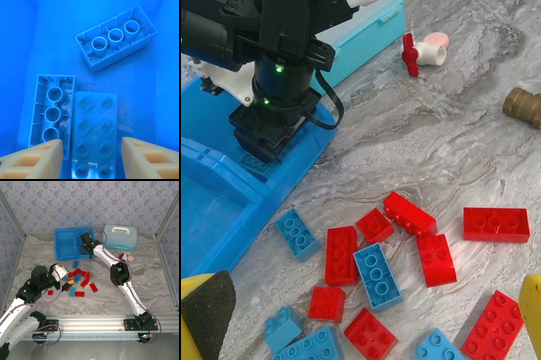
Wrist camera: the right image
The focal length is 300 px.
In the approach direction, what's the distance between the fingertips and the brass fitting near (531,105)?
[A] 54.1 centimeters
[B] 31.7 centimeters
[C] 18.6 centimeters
[B] 31.7 centimeters
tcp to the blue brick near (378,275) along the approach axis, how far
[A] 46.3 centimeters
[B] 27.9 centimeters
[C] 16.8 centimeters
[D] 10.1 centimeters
[C] 16.8 centimeters
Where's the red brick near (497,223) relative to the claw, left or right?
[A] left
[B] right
[B] right
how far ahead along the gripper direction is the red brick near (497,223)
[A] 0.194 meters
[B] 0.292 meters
[A] 0.194 meters
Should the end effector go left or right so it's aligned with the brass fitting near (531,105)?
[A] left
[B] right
[B] right
